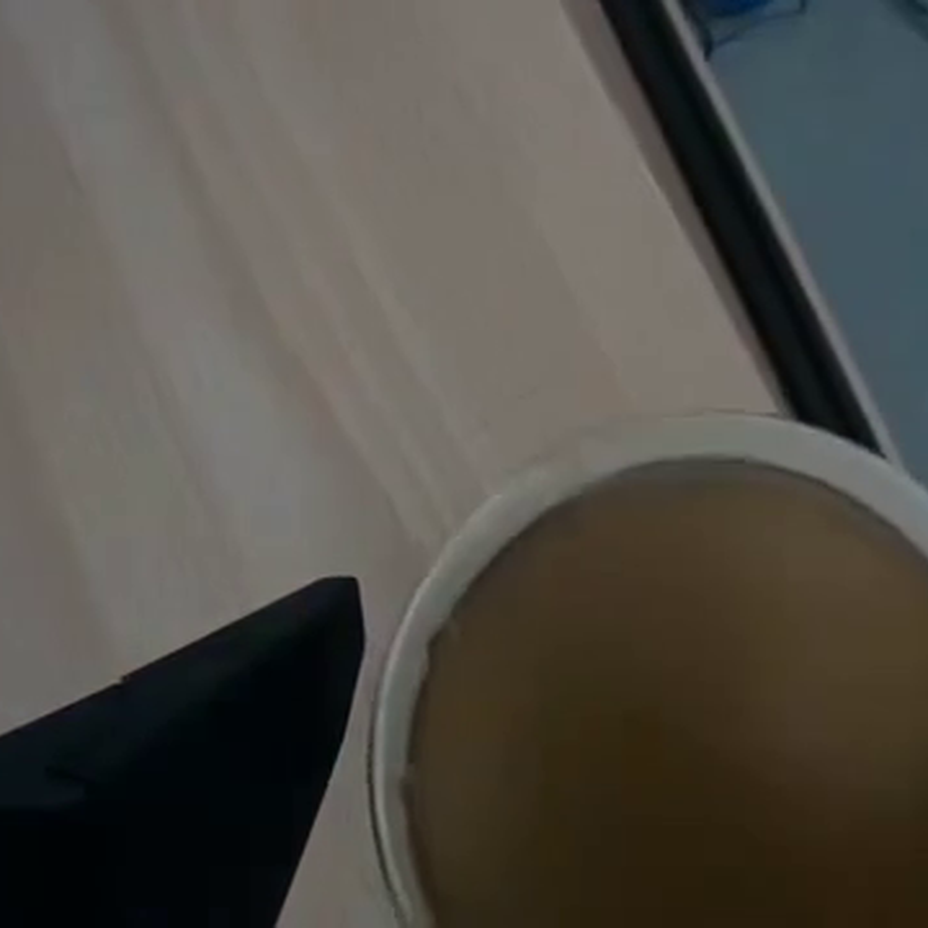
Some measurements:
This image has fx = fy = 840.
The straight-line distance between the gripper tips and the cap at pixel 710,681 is 0.034m.
